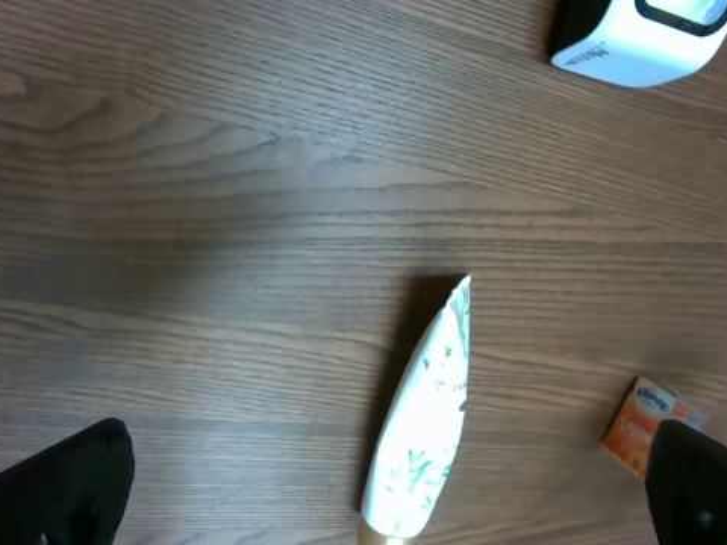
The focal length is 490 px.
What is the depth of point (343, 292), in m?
0.34
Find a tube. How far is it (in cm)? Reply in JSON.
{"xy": [426, 411], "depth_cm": 32.5}
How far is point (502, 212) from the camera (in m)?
0.36
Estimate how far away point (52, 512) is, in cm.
7.2
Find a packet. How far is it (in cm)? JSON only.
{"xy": [641, 424], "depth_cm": 42.9}
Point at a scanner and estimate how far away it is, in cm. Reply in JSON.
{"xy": [648, 34], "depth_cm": 28.5}
